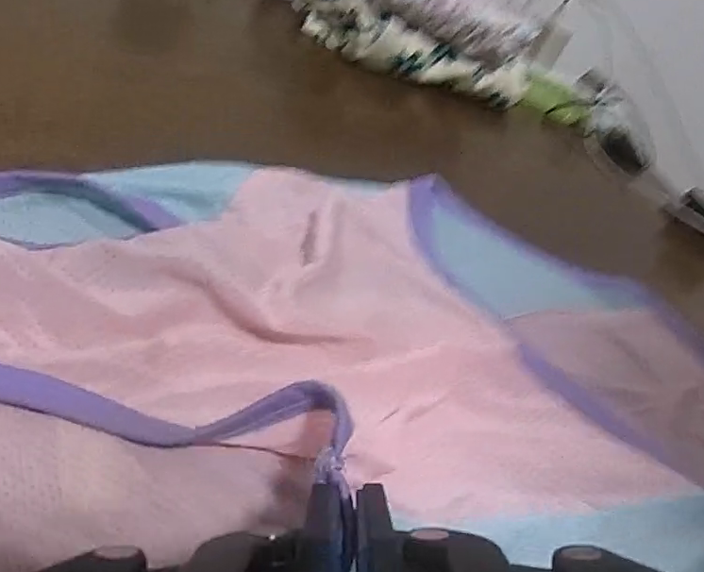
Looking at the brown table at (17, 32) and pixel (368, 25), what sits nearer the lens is the brown table at (17, 32).
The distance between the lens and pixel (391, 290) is 29.9 cm.
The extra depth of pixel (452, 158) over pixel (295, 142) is 8.6 cm.
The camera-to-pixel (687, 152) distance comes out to 103.5 cm.
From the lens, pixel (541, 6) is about 82.5 cm away.
